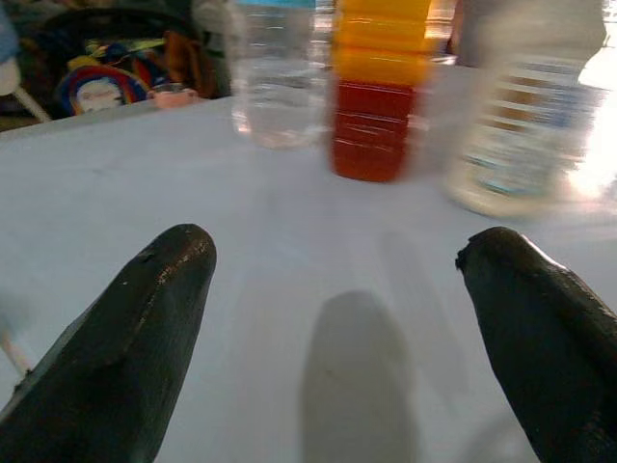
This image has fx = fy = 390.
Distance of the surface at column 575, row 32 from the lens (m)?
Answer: about 0.153 meters
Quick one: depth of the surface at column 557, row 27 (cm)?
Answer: about 15.5 centimeters
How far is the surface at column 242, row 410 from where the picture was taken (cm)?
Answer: about 11.1 centimeters
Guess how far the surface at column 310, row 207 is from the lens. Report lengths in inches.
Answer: about 8.2 inches
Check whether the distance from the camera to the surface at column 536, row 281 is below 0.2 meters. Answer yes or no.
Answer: yes
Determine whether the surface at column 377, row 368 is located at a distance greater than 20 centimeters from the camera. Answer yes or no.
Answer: no
